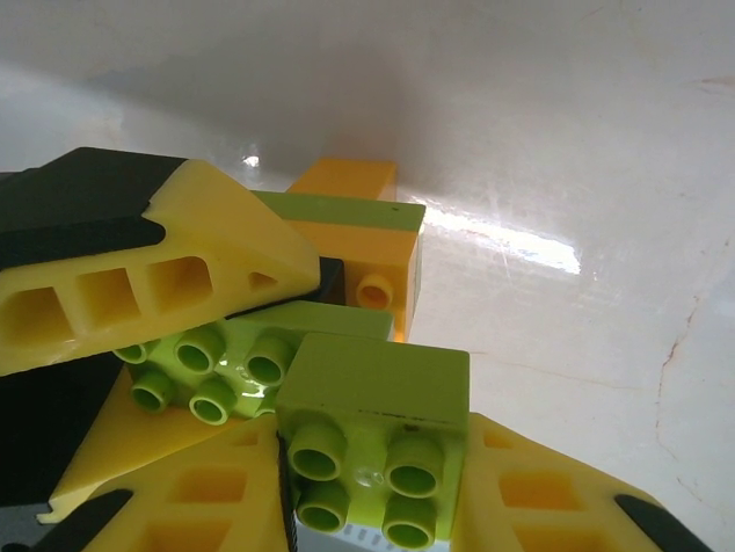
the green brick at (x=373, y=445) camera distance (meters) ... 0.076
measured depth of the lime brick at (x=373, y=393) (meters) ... 0.076
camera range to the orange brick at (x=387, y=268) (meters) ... 0.112
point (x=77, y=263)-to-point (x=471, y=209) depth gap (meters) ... 0.103
